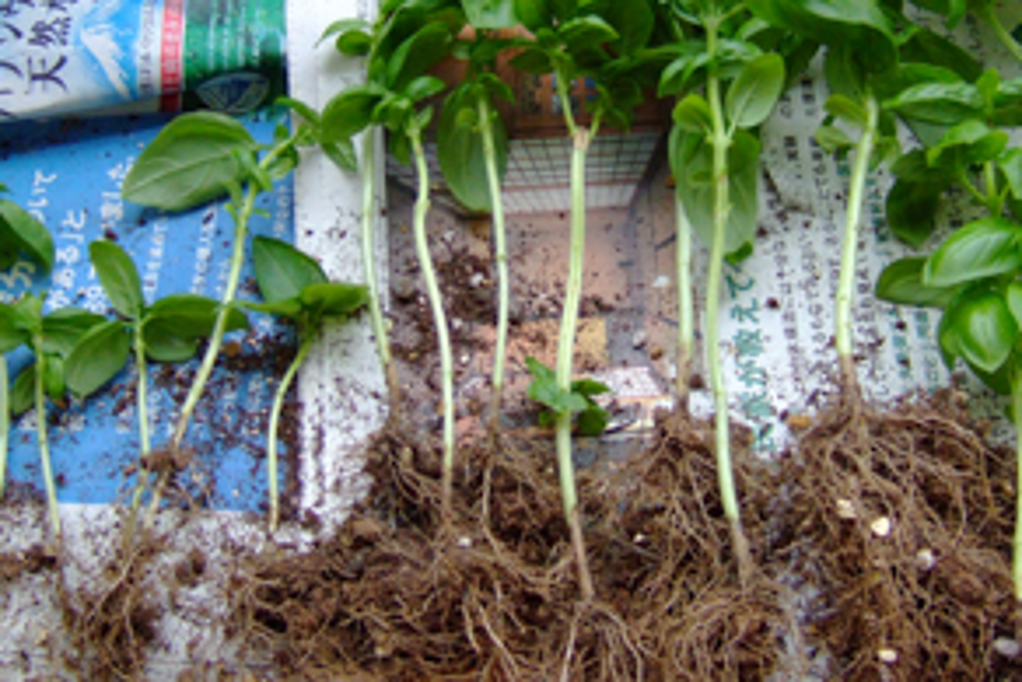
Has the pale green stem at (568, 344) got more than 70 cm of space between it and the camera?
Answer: No
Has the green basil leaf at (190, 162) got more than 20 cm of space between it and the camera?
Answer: Yes
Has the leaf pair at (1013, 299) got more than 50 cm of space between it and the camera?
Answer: No
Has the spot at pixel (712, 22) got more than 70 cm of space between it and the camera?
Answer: No
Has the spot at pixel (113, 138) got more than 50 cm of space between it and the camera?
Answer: No
